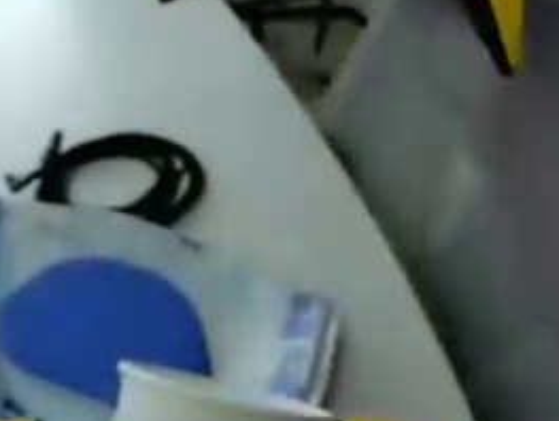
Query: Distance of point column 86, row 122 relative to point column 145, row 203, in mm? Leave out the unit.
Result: 129
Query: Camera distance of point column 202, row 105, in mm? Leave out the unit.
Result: 363
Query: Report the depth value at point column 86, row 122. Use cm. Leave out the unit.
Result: 34.1
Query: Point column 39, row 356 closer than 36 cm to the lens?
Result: Yes
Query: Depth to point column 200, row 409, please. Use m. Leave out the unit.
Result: 0.106
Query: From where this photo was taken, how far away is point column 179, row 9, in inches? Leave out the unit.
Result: 21.0
